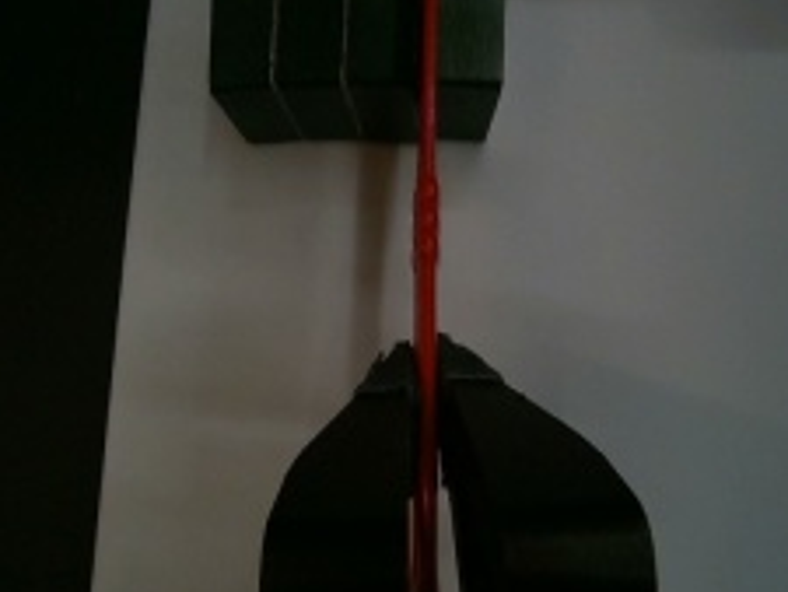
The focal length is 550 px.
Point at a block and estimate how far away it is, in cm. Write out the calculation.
Pixel: (243, 1)
Edges: (210, 48), (269, 41)
Span in the image = √((269 - 210)² + (48 - 41)²) = 59 px
Real span ≈ 1.7 cm
Distance = focal length · real span / span in the image = 550 · 1.7 / 59 = 15.8 cm
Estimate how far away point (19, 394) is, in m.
0.190
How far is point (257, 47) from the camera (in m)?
0.150
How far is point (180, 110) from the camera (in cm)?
19.1
